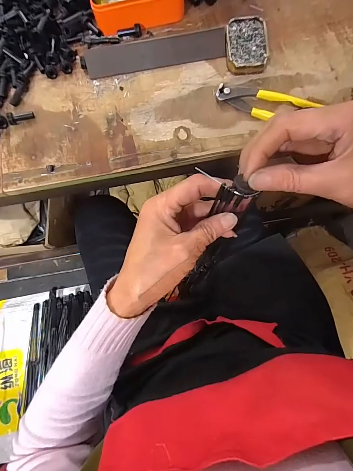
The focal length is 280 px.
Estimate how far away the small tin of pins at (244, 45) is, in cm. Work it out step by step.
Opposite edges: (247, 16), (247, 74)
Actual size ≈ 9.0 cm
Size in pixels = 74 − 16 = 58 px
Depth = focal length × actual size ÷ size in pixels = 280 × 9.0 ÷ 58 = 43.4 cm
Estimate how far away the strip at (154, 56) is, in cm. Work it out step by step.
Opposite edges: (85, 64), (225, 41)
Actual size ≈ 22.1 cm
Size in pixels = √((225 − 85)² + (64 − 41)²) = 142 px
Depth = focal length × actual size ÷ size in pixels = 280 × 22.1 ÷ 142 = 43.6 cm
